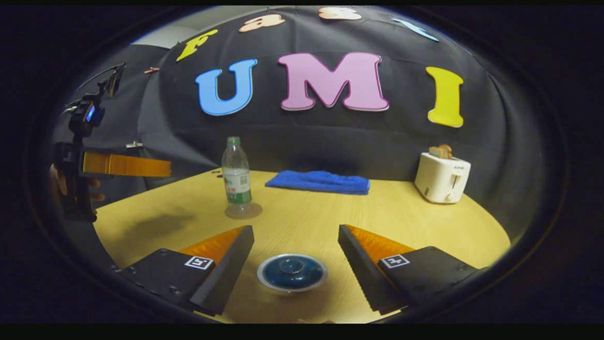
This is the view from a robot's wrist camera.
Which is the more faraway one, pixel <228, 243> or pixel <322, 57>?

pixel <322, 57>

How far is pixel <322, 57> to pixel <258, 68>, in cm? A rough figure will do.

27

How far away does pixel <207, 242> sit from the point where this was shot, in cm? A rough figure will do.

10

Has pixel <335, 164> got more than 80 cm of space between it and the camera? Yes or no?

No.

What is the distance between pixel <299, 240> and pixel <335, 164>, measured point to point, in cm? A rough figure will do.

40

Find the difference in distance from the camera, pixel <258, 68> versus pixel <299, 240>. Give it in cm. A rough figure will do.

24

